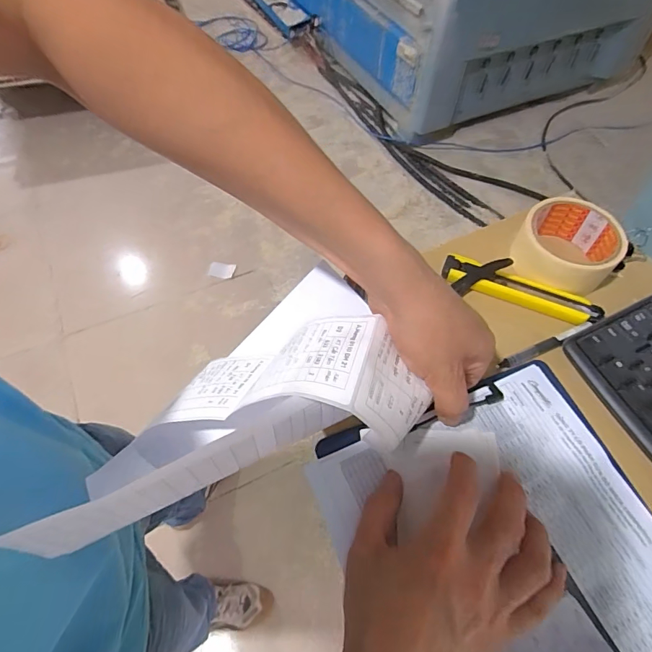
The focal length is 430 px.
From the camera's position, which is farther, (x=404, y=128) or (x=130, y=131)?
(x=404, y=128)

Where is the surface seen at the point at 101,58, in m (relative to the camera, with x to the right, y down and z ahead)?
(-0.115, -0.137, 0.220)

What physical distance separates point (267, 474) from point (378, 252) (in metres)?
1.238

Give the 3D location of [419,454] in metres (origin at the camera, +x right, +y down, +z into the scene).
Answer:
(0.074, 0.102, 0.341)

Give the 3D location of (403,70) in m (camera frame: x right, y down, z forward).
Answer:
(0.355, -1.171, 1.977)

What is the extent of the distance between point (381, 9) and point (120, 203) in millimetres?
1513

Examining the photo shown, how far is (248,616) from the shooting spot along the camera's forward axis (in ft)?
3.681

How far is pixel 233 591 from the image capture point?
45.25 inches

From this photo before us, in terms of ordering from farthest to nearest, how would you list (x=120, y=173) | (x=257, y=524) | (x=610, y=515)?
1. (x=120, y=173)
2. (x=257, y=524)
3. (x=610, y=515)

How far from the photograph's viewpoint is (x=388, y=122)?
2.273 meters

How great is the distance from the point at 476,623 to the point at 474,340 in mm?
168

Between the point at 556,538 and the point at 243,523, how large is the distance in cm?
113.9

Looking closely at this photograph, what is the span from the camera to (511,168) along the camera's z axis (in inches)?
83.06

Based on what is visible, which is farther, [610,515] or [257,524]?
[257,524]

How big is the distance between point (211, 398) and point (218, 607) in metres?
1.038

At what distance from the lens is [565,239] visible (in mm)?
467

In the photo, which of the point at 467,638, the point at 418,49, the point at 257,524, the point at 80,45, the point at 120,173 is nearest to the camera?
the point at 80,45

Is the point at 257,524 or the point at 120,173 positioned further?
the point at 120,173

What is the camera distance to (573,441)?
1.141ft

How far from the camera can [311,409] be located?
10.93 inches

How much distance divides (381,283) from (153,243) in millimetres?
1879

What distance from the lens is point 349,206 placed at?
0.847ft

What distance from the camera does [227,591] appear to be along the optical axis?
1.142m
